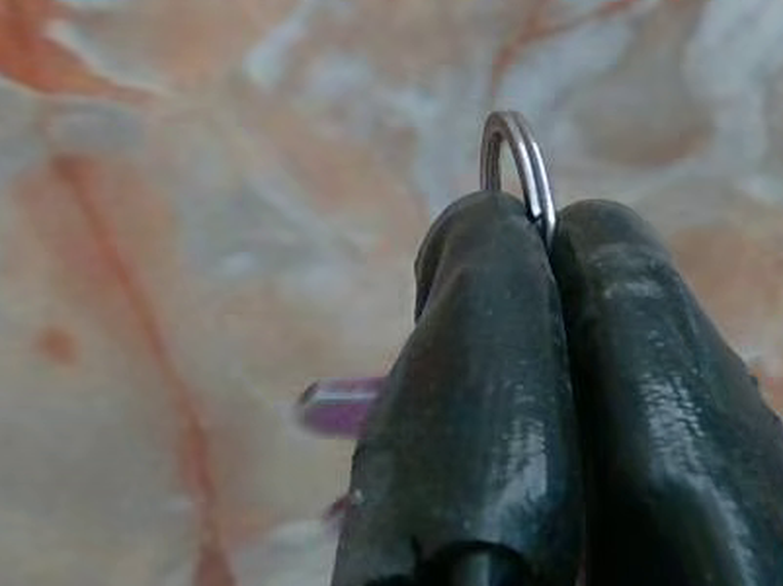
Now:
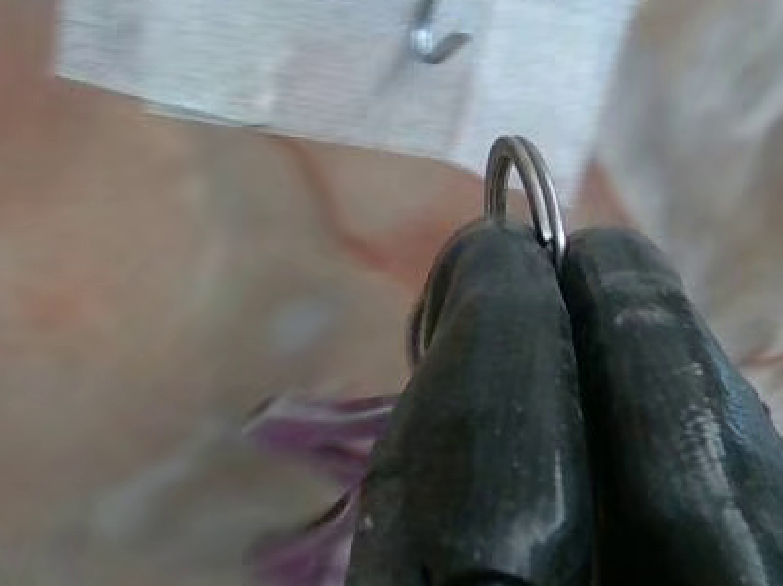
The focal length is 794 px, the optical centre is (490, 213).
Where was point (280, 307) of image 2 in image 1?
out of view
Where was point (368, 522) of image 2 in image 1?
on the gripper
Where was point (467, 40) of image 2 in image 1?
out of view
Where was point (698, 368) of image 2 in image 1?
on the gripper
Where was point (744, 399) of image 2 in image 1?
on the gripper
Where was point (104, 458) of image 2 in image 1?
out of view
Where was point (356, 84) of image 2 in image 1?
out of view
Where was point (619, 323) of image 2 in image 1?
on the gripper
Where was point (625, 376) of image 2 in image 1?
on the gripper
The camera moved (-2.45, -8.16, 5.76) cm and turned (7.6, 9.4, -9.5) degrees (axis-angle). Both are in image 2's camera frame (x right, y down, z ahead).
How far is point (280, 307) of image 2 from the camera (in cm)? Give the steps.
In image 1: out of view, so can't triangulate
Estimated depth ≈ 13.8 cm
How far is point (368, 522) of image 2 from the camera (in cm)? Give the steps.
In image 1: it moves with the camera, so can't triangulate
Estimated depth ≈ 5.7 cm
